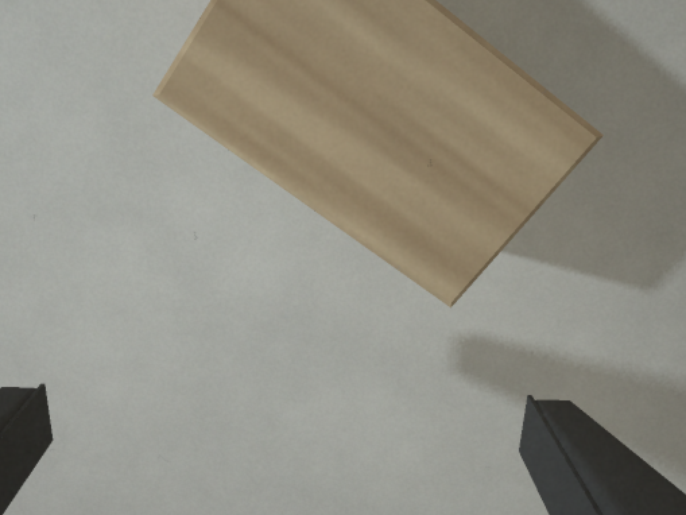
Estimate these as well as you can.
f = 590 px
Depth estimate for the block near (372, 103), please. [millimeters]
100 millimeters

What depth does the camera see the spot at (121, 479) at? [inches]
7.5 inches

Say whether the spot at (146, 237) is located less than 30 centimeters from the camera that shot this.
yes

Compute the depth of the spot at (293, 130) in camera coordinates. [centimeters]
10.2 centimeters

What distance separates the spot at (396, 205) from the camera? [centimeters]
10.6 centimeters

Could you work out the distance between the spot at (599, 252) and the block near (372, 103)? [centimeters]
9.5 centimeters

